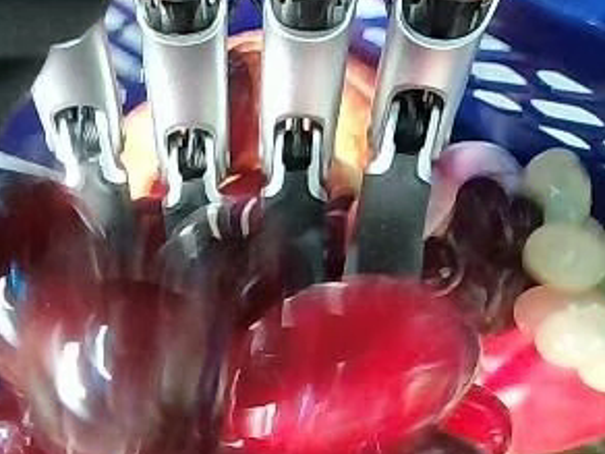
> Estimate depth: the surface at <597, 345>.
24.1 cm
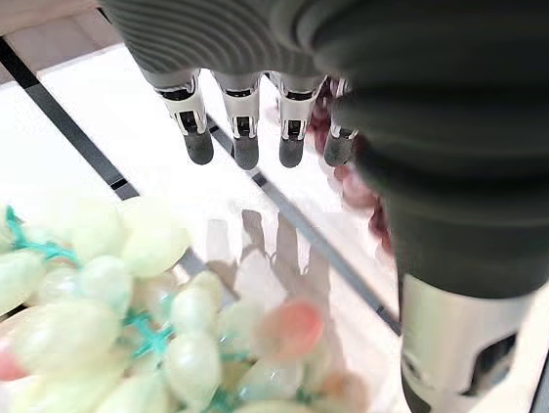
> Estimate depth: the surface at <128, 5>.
6.7 cm
